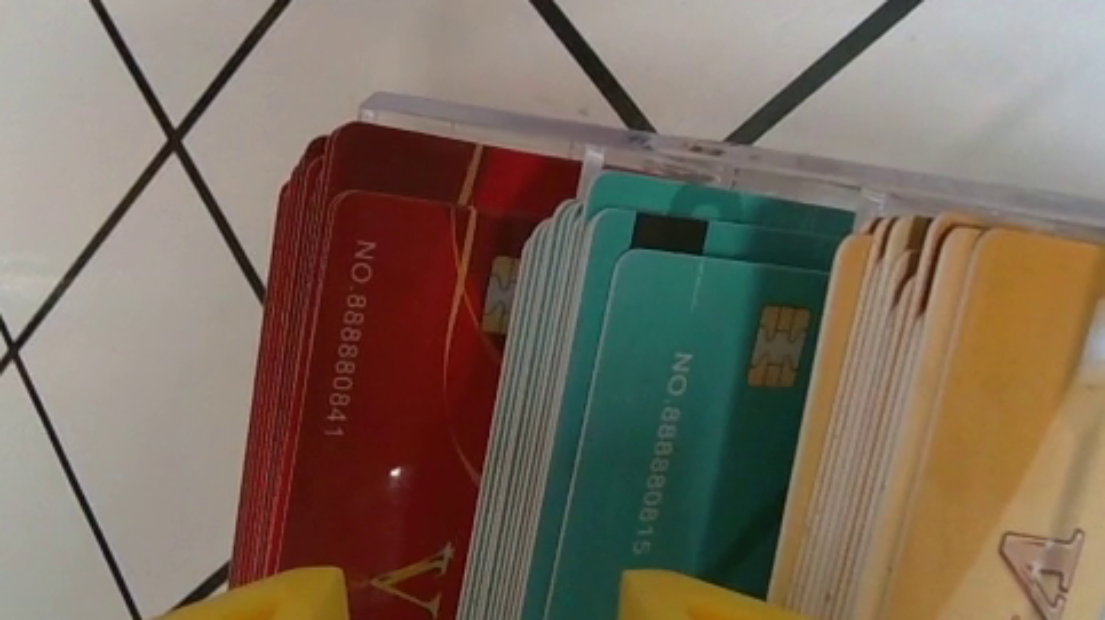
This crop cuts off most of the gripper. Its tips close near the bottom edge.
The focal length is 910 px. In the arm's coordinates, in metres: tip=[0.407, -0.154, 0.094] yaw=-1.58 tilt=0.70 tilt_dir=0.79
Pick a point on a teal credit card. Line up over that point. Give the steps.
Teal credit card: at (689, 435)
Spot straight below the gripper: (557, 566)
Gap right in the image: about 0.015 m
Gap up in the image: about 0.016 m
Image right, in the arm's axes = (cos(yaw), sin(yaw)) = (cos(-1.58), sin(-1.58)) = (-0.009, -1.000)
Image up, in the arm's axes = (-sin(yaw), cos(yaw)) = (1.000, -0.009)
Move = gap right * image right + gap up * image up = 0.015 * (-0.009, -1.000) + 0.016 * (1.000, -0.009) = (0.016, -0.015) m
Target = tip + move = (0.407, -0.154) + (0.016, -0.015) = (0.423, -0.169) m
Length of the move = sqrt(0.016^2 + (-0.015)^2) = 0.022 m
Lined up before moving (within 0.02 m)? 0.022 >= 0.02, so no
